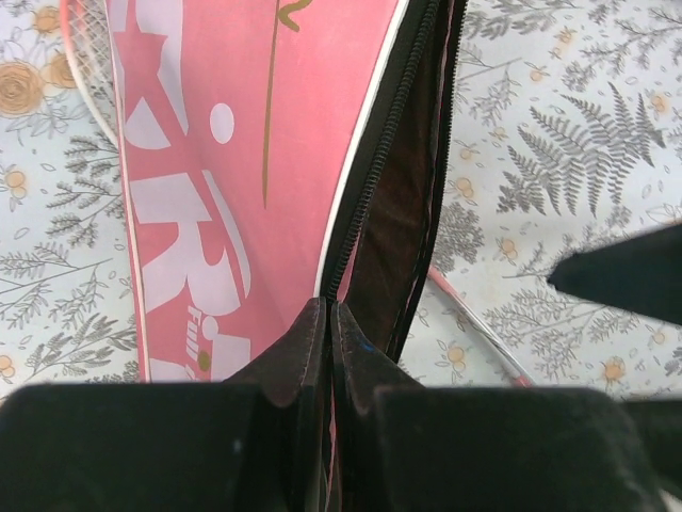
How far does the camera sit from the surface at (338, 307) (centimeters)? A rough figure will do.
~14 centimeters
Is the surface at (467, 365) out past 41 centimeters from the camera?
No
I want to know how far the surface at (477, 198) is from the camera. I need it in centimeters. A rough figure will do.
~33 centimeters
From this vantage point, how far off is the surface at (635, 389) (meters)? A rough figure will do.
~0.34 meters
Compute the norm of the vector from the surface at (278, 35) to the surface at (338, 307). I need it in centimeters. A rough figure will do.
~10 centimeters
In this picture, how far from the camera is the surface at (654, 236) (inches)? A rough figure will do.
~5 inches
